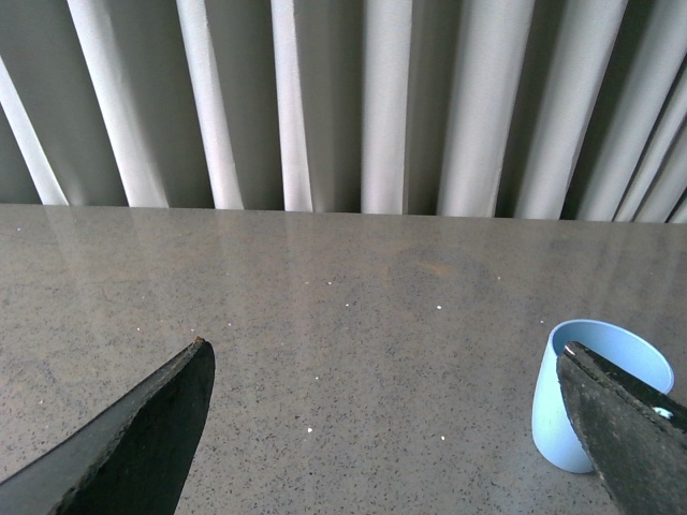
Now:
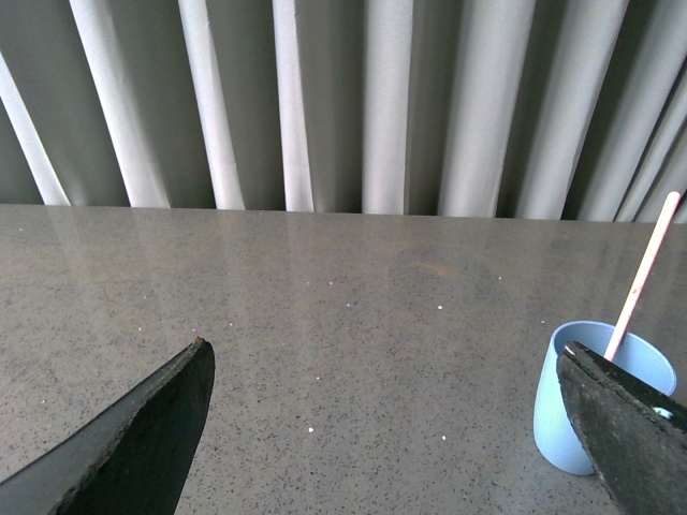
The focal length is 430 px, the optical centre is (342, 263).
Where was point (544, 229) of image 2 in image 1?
[543, 228]
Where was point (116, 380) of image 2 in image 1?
[114, 380]
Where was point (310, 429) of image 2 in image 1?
[309, 429]
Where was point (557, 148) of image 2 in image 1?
[556, 148]
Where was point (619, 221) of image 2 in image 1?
[618, 221]
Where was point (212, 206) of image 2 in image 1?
[210, 206]
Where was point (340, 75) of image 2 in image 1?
[339, 75]
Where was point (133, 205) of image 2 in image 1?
[132, 205]
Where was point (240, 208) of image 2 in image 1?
[239, 208]
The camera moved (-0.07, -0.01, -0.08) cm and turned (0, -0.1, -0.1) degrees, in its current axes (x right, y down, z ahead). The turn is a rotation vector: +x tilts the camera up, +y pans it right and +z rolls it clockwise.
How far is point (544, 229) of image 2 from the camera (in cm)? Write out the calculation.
Match in image 1: (543, 228)
Lens distortion: small
With the camera's turn undone = (543, 228) rotated by (0, 0.1, 0.1) degrees = (544, 228)
Shift in y = 228 - 229 = -1 px, too small to triangulate
Depth by eye ~ 68.0 cm
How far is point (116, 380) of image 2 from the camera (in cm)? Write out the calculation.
Match in image 1: (114, 380)
Lens distortion: small
With the camera's turn undone = (114, 380) rotated by (0, 0.1, 0.1) degrees = (115, 379)
Shift in x = 115 - 116 = -1 px, too small to triangulate
Depth by eye ~ 41.0 cm
